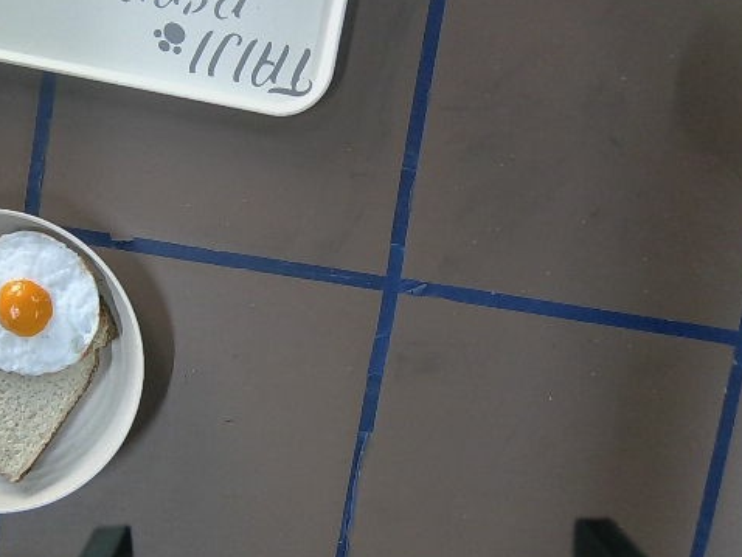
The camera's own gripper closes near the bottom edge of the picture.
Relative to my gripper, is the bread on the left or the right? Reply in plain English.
Pretty sure it's left.

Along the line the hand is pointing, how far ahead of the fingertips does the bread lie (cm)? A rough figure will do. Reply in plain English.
About 31 cm.

